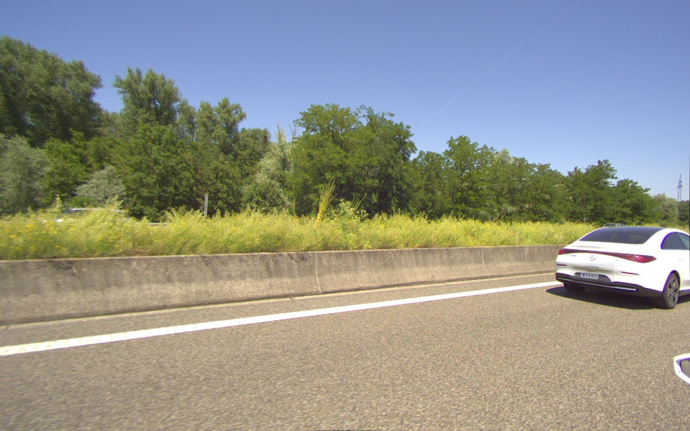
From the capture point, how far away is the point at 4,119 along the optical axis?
68447mm

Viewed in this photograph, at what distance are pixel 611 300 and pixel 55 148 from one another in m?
65.9

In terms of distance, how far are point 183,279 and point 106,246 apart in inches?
50.2

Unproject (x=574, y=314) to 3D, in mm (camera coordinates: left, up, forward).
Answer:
(-3686, -1506, 5740)

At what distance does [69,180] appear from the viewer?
4538 cm

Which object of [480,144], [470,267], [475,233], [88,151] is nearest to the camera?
[470,267]

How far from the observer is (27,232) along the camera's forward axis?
18.6ft

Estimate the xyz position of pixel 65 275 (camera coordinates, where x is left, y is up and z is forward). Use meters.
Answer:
(4.13, -0.81, 5.19)

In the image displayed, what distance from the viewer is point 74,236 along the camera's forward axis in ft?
18.7

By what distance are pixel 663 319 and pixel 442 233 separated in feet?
16.0

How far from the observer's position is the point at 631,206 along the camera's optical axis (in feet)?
235

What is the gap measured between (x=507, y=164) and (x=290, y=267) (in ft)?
178

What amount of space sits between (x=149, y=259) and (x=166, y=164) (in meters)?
42.2

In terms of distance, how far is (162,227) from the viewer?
656 cm

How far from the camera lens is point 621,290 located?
566cm

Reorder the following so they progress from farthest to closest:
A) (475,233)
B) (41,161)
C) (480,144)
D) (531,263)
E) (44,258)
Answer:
(480,144) → (41,161) → (475,233) → (44,258) → (531,263)

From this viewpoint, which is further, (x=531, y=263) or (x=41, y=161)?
(x=41, y=161)

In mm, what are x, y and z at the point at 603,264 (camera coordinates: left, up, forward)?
(-3889, -678, 5373)

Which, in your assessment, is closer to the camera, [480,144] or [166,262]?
[166,262]

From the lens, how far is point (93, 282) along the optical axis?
5.36m

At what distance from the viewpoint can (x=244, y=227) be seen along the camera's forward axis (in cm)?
688

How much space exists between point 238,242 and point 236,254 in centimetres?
23

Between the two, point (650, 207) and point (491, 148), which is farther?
point (650, 207)
